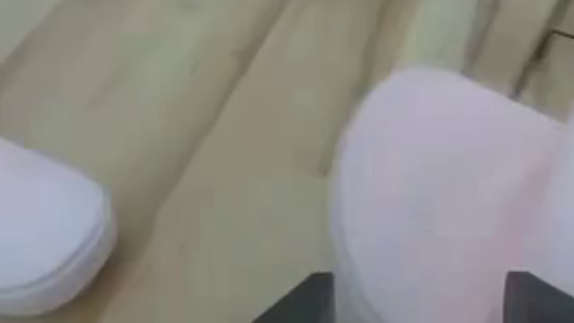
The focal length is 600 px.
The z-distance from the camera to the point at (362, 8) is 47 cm.
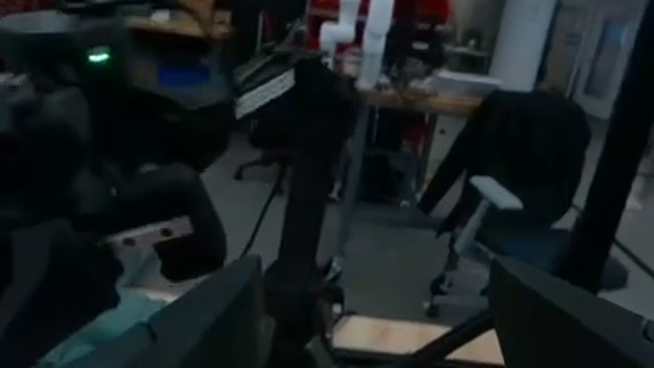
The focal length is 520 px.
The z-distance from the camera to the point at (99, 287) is 26 cm.
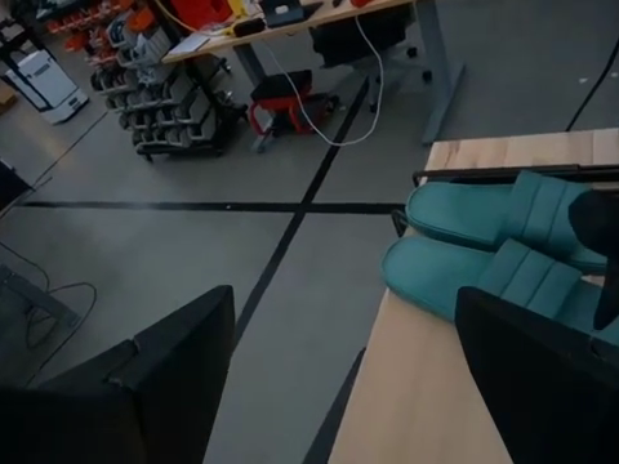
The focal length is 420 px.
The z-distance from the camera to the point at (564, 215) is 43 cm.
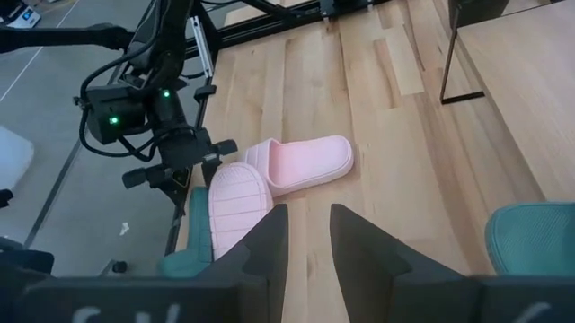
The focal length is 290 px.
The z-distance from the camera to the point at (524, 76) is 32 cm.
